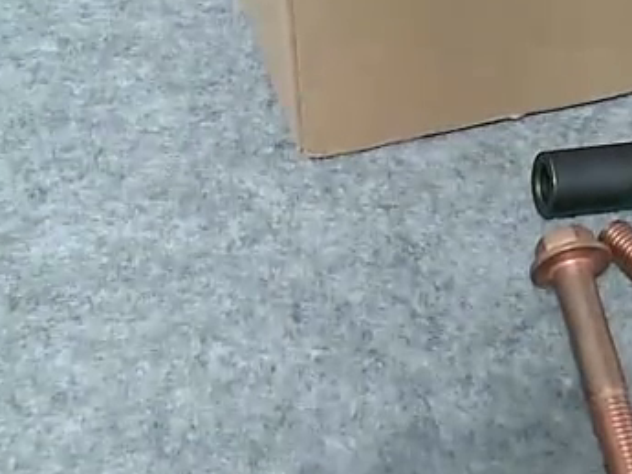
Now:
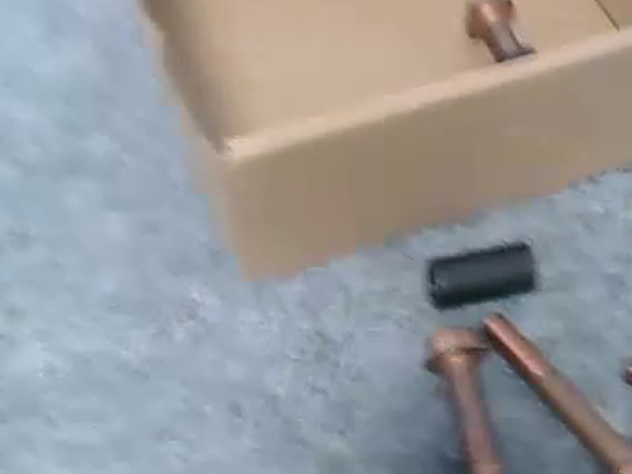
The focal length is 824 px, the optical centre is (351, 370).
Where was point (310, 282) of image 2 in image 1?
[392, 180]
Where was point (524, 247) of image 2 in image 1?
out of view
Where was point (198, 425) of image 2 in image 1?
[250, 328]
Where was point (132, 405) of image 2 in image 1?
[172, 301]
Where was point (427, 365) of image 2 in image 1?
[533, 275]
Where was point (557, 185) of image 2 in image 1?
out of view
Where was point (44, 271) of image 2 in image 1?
[78, 149]
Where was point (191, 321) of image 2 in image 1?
[245, 213]
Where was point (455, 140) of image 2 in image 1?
out of view
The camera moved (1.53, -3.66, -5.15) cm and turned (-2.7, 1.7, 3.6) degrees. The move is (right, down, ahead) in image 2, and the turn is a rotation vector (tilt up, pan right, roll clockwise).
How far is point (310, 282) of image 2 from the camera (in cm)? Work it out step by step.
Same point in image 1: (392, 180)
Lens distortion: small
Without the rotation = (392, 180) rotated by (2.7, -1.7, -3.6) degrees = (355, 137)
Shift in y = 137 − 282 = -145 px
Pixels from centre = 137 − 370 = -233 px
Depth = (focal length × move down − pixels from centre × move ahead) / shift = (824 × (-3.66) − (-233) × (-5.15)) / (-145) = (-3015.84 − 1199.95) / (-145) = -4215.79 / (-145) = 29.1 cm
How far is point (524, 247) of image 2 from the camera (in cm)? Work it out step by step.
Same point in image 1: out of view, so can't triangulate
Depth ≈ 27.8 cm
